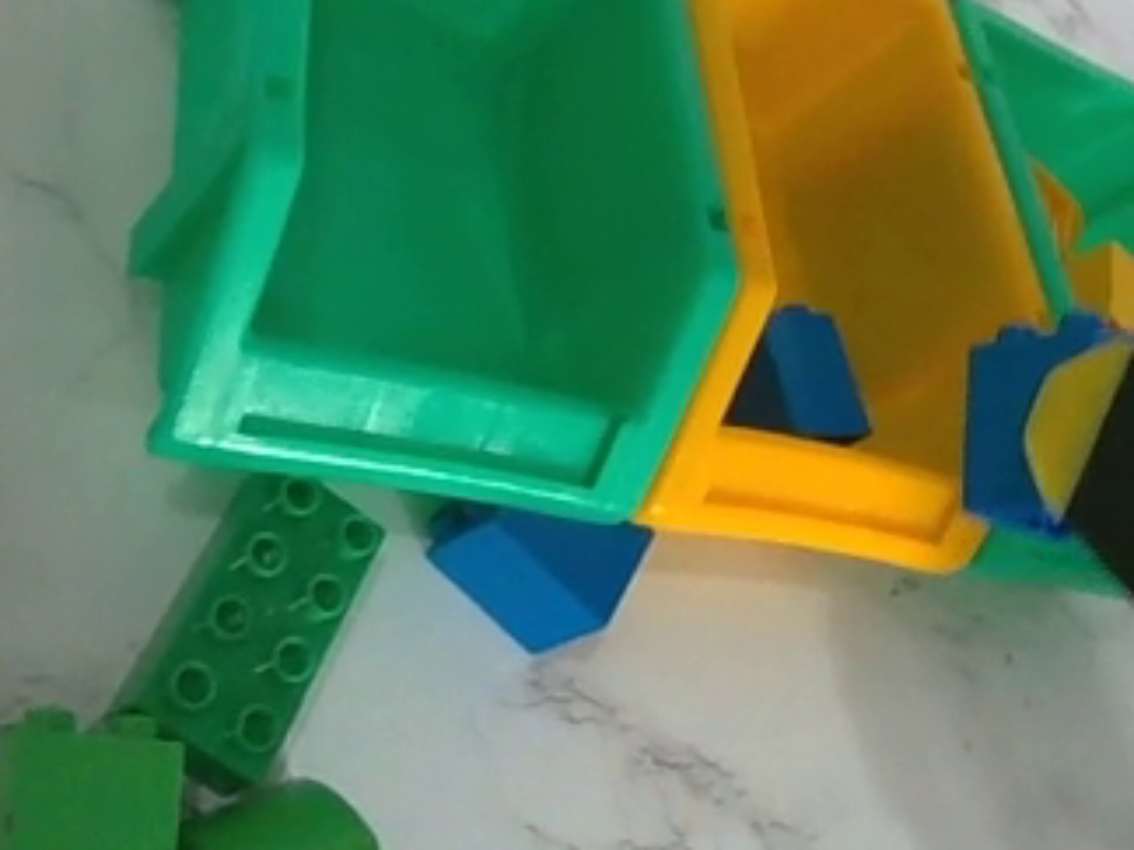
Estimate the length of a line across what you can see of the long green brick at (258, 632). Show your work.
Real span ≈ 3.3 cm
Edge pixels: (184, 588), (320, 668)
Span in pixels = √((320 - 184)² + (668 - 588)²) = 158 px
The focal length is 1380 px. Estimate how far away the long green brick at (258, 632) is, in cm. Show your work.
Distance = focal length × real span / span in pixels = 1380 × 3.3 / 158 = 28.8 cm
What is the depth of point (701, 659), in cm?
37.3
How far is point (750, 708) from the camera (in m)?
0.375
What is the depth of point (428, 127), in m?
0.395
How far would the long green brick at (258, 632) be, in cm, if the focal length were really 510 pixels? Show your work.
Distance = focal length × real span / span in pixels = 510 × 3.3 / 158 = 10.7 cm
